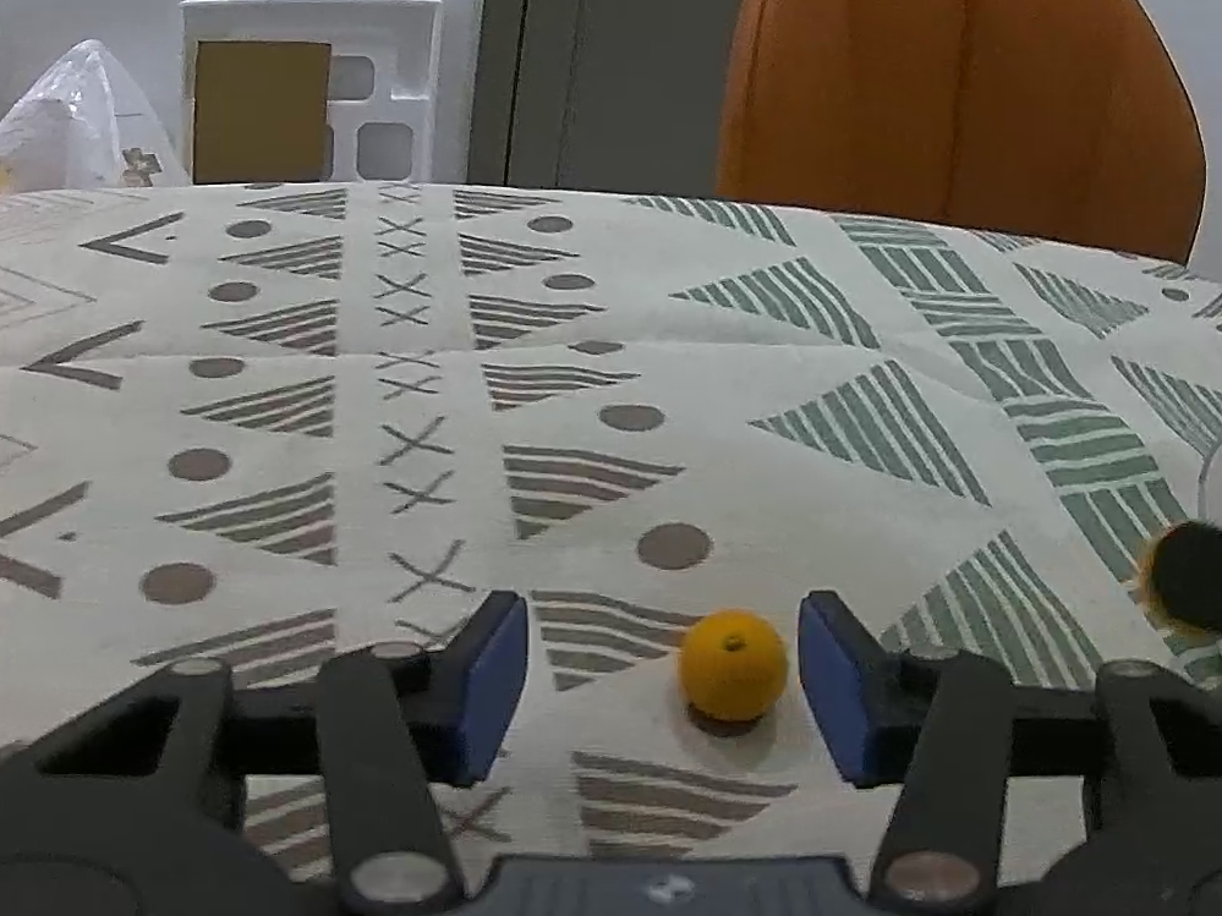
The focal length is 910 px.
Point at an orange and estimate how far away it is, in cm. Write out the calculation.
Location: (735, 652)
Edges: (733, 610), (733, 723)
Size in the image = 723 − 610 = 113 px
Real size ≈ 2.5 cm
Distance = focal length × real size ÷ size in the image = 910 × 2.5 ÷ 113 = 20.1 cm
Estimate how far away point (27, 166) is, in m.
1.18
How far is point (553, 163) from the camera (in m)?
1.63
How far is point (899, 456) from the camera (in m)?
0.28
